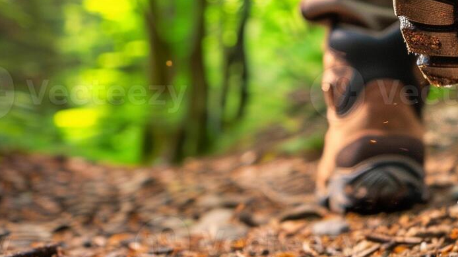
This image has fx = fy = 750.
Depth of the black rubber sole edge seen at (x=376, y=186) from the viewer?
[A] 292mm
[B] 629mm
[C] 2912mm
[D] 1353mm
=> B
Say the depth of the hiking boot seen at (x=370, y=122).
[A] 430mm
[B] 983mm
[C] 650mm
[D] 284mm
=> C
